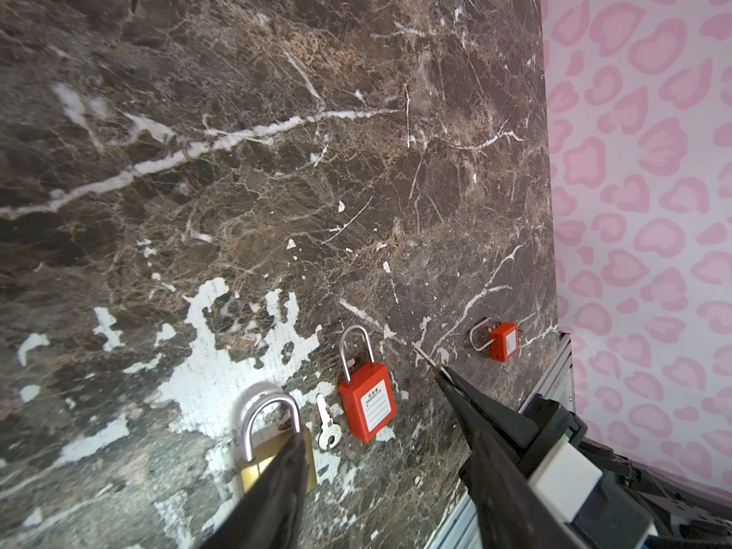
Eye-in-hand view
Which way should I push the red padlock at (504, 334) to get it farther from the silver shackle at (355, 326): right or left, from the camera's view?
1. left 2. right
2. right
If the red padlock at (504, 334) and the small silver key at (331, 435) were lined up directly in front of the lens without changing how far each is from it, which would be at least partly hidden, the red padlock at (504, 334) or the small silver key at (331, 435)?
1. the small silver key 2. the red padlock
2. the red padlock
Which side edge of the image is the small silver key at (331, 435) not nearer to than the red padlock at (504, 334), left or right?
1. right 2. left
1. right
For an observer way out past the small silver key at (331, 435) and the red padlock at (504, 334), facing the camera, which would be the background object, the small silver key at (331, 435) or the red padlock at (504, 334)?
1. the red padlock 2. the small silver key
2. the small silver key
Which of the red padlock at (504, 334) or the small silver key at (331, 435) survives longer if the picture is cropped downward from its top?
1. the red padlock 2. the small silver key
2. the small silver key
